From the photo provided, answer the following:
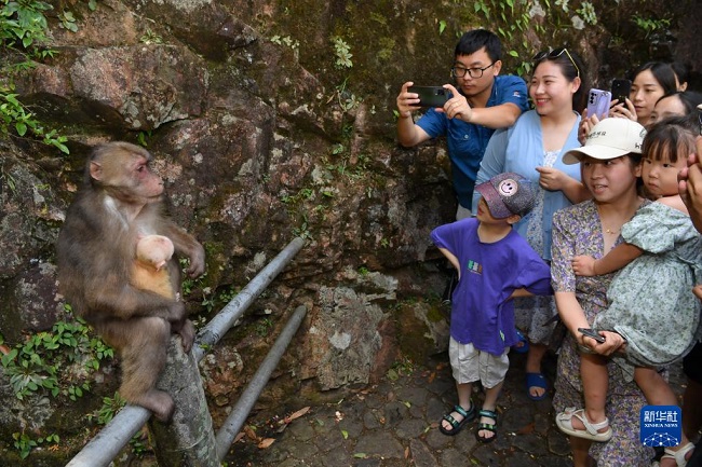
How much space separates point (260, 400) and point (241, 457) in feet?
1.58

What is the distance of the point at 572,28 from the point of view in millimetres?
5465

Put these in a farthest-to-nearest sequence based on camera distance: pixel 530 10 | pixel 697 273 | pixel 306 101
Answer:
1. pixel 530 10
2. pixel 306 101
3. pixel 697 273

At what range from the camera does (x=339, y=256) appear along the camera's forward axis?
432 cm

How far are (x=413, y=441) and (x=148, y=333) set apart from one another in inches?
87.1

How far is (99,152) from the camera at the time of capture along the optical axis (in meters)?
2.46

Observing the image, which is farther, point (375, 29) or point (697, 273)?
point (375, 29)

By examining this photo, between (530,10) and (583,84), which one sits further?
(530,10)

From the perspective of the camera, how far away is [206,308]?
3748 mm

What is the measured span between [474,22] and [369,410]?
355 cm

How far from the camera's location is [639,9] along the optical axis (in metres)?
6.00

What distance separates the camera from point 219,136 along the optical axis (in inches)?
144

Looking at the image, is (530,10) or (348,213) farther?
(530,10)

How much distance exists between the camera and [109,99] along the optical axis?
324 centimetres

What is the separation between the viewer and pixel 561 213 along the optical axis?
3.10 meters

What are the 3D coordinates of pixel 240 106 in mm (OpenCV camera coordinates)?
(-815, -938, 3758)

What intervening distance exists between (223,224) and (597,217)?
2.49 metres

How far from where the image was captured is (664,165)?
263cm

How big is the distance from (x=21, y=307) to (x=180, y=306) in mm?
1507

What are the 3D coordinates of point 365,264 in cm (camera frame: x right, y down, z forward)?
(13, 28, 451)

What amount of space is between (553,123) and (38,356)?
3683mm

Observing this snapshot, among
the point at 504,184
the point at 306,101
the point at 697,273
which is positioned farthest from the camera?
the point at 306,101

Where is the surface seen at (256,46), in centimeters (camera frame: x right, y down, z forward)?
(-71, -140, 382)
